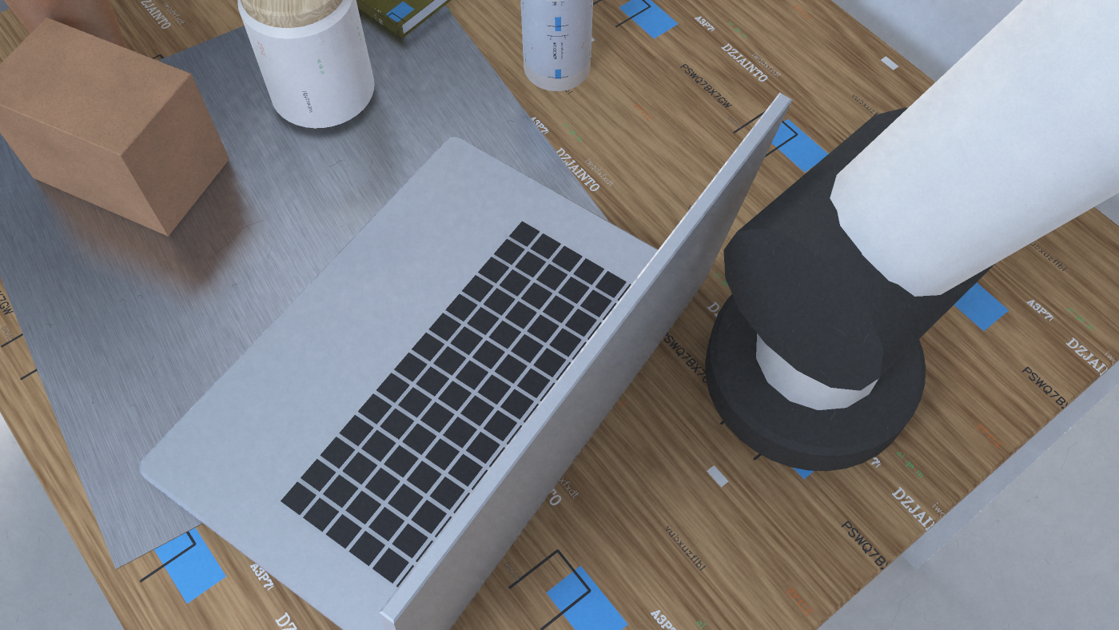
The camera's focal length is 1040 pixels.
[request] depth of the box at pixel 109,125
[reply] About 27.7in.
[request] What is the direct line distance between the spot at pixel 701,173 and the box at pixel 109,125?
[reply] About 16.9in.
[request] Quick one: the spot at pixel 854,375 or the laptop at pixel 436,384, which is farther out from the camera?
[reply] The laptop at pixel 436,384.
